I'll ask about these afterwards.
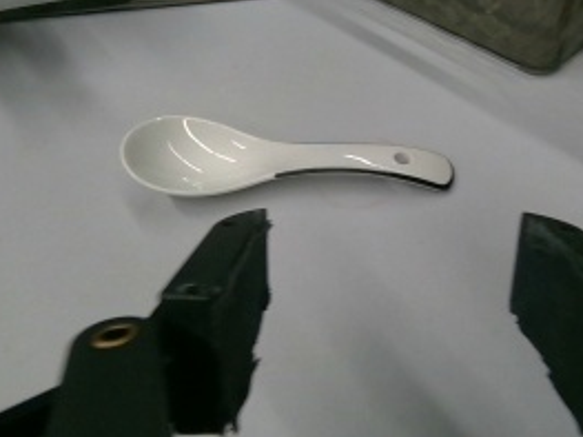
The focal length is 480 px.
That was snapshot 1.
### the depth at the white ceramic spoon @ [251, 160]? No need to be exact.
The white ceramic spoon @ [251, 160] sits 209 mm from the camera.

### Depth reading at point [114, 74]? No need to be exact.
The z-distance from the camera to point [114, 74] is 289 mm.

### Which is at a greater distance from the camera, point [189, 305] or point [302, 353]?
Looking at point [189, 305] and point [302, 353], the one further back is point [302, 353].

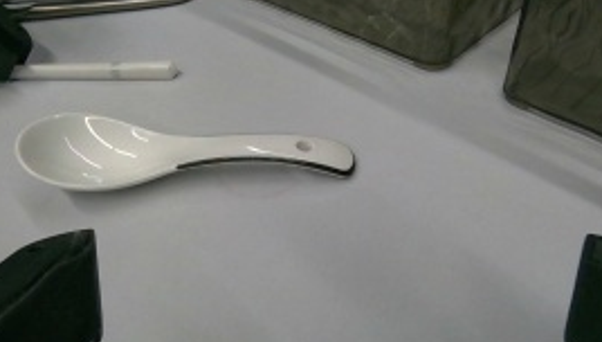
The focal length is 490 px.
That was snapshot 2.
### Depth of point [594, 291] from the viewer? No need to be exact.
The range from the camera to point [594, 291] is 77 mm.

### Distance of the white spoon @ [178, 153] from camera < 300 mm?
yes

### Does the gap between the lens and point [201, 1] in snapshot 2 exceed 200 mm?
yes

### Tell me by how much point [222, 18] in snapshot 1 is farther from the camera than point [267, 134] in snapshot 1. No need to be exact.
From the viewpoint, point [222, 18] in snapshot 1 is farther than point [267, 134] in snapshot 1 by approximately 74 mm.

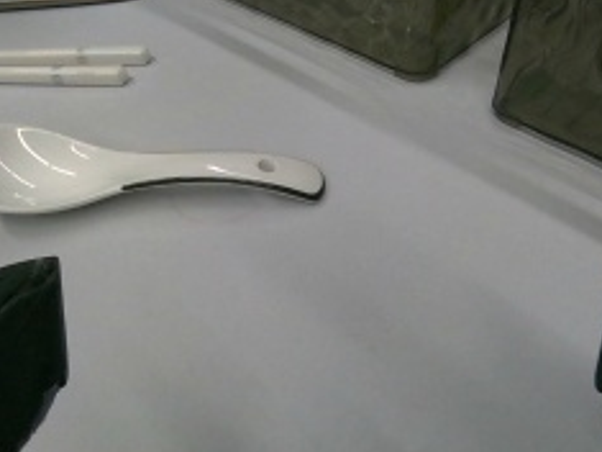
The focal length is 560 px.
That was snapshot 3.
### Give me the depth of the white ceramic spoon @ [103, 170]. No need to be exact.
In camera coordinates, the white ceramic spoon @ [103, 170] has a depth of 202 mm.

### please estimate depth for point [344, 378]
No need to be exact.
In this image, the depth of point [344, 378] is roughly 148 mm.

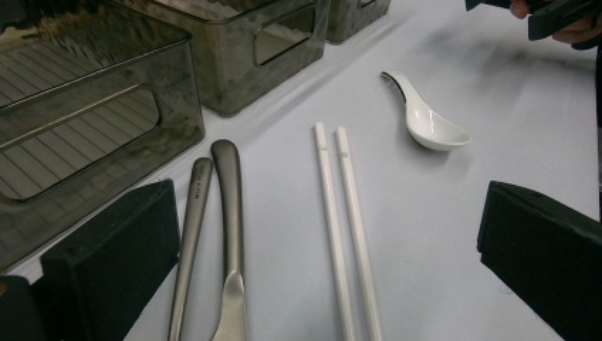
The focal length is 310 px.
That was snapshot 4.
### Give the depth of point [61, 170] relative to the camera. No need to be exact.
The camera sees point [61, 170] at a depth of 200 mm.

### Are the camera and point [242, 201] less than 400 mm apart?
yes

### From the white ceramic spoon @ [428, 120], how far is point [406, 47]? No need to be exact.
The white ceramic spoon @ [428, 120] and point [406, 47] are 150 mm apart.

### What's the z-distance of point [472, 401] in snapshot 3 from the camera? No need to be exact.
The photo places point [472, 401] in snapshot 3 at a depth of 141 mm.

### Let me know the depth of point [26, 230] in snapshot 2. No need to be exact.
The camera is separated from point [26, 230] in snapshot 2 by 190 mm.

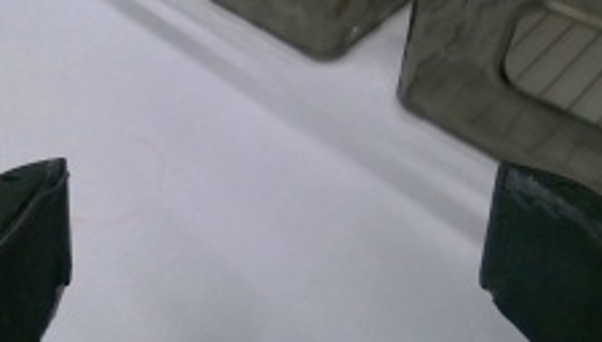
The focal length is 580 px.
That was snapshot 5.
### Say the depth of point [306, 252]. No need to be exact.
Point [306, 252] lies at roughly 176 mm from the camera.

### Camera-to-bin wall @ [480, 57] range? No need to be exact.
From where the picture was taken, the bin wall @ [480, 57] is about 180 mm away.

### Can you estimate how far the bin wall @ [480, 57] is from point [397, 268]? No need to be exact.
From point [397, 268] to the bin wall @ [480, 57] it is 67 mm.

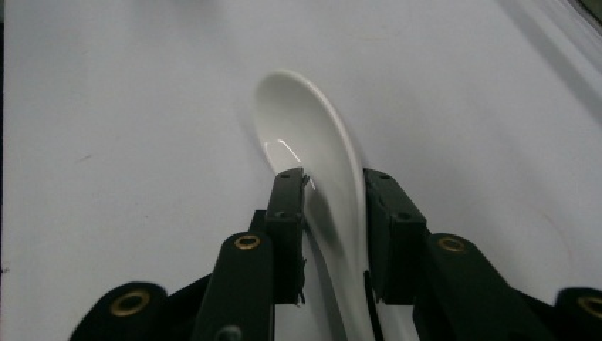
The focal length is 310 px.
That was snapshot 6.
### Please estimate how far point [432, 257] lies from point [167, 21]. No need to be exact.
The 3D distance between point [432, 257] and point [167, 21] comes to 152 mm.

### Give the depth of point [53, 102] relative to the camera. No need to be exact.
The depth at point [53, 102] is 131 mm.

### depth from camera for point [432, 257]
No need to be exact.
The z-distance from the camera to point [432, 257] is 60 mm.

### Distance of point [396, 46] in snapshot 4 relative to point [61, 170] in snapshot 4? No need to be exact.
The 3D distance between point [61, 170] in snapshot 4 and point [396, 46] in snapshot 4 comes to 352 mm.

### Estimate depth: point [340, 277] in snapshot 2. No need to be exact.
In camera coordinates, point [340, 277] in snapshot 2 has a depth of 158 mm.

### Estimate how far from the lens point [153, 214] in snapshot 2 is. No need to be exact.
As far as I can tell, point [153, 214] in snapshot 2 is 188 mm from the camera.

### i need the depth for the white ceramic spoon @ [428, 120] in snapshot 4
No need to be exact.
Relative to the camera, the white ceramic spoon @ [428, 120] in snapshot 4 sits at a depth of 261 mm.

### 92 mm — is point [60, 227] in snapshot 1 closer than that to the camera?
no

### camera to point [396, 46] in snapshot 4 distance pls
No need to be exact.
The distance from the camera to point [396, 46] in snapshot 4 is 367 mm.

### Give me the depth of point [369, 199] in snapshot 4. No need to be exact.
Looking through the camera, point [369, 199] in snapshot 4 is about 205 mm away.

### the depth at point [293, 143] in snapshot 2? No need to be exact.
The photo places point [293, 143] in snapshot 2 at a depth of 197 mm.

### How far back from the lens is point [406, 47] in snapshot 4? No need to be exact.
The estimated depth of point [406, 47] in snapshot 4 from the camera is 367 mm.

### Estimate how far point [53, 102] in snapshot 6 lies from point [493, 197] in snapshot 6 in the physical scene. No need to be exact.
A string stretched from point [493, 197] in snapshot 6 to point [53, 102] in snapshot 6 would measure 181 mm.

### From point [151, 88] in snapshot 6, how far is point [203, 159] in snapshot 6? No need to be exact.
The estimated distance from point [203, 159] in snapshot 6 to point [151, 88] in snapshot 6 is 43 mm.

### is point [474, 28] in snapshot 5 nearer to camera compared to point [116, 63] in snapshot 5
yes

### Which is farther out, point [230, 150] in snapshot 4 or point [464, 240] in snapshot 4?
Of the two, point [230, 150] in snapshot 4 and point [464, 240] in snapshot 4, the farther is point [230, 150] in snapshot 4.

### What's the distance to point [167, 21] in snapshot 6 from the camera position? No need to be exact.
Point [167, 21] in snapshot 6 has a depth from the camera of 147 mm.

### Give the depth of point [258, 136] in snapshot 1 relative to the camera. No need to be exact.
The range from the camera to point [258, 136] in snapshot 1 is 225 mm.

